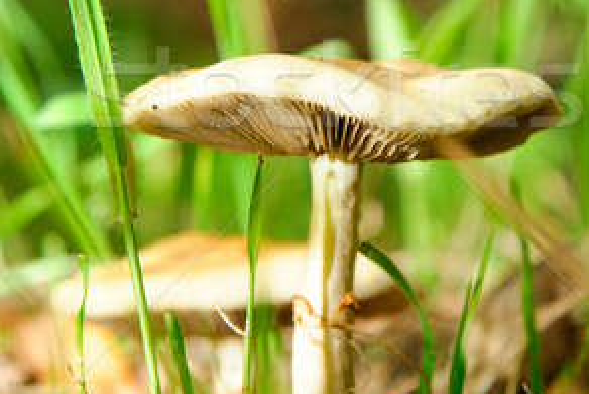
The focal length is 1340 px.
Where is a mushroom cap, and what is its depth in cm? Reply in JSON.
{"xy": [345, 106], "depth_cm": 16.4}
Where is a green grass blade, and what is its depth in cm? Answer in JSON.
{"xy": [251, 310], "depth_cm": 15.6}
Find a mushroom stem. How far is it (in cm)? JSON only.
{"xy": [325, 324], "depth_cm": 18.6}
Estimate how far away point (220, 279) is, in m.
0.213
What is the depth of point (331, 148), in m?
0.188
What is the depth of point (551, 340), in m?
0.208
